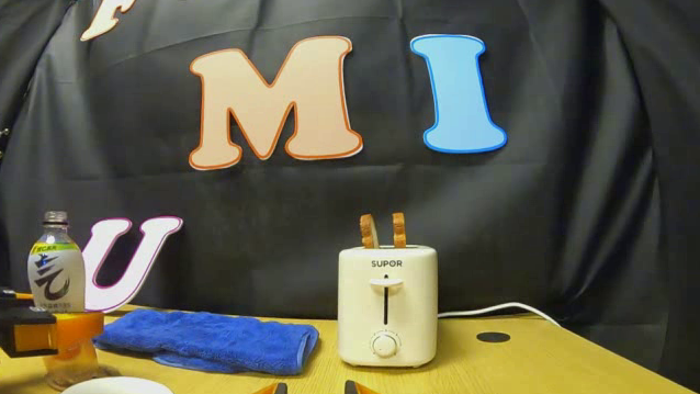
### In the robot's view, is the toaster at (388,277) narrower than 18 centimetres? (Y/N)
Y

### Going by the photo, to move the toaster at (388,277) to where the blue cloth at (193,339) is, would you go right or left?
left

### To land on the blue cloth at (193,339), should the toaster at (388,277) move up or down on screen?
down

